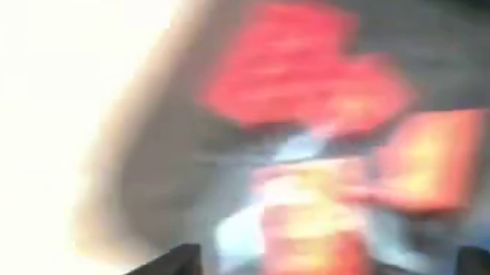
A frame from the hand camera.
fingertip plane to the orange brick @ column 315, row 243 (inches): 4.5
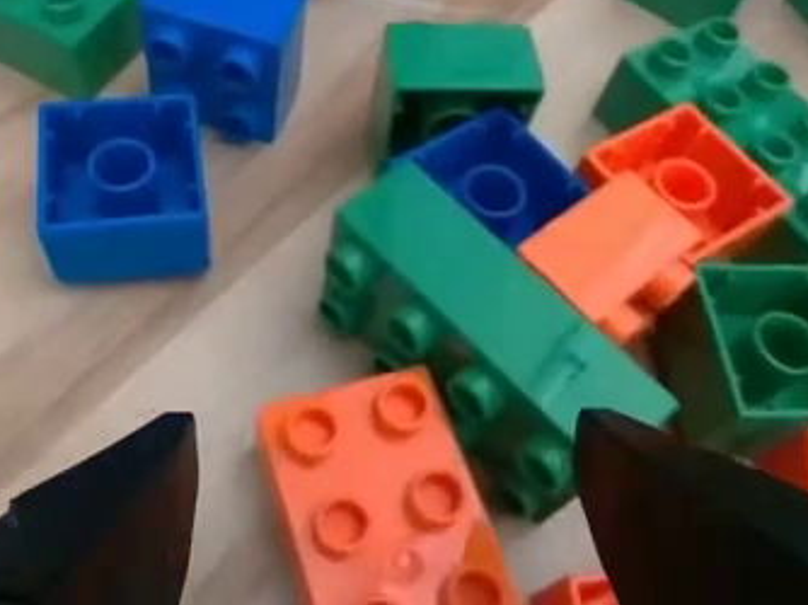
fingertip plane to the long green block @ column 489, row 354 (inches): 0.9
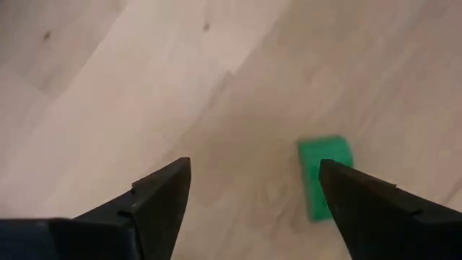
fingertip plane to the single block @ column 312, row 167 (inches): 1.9
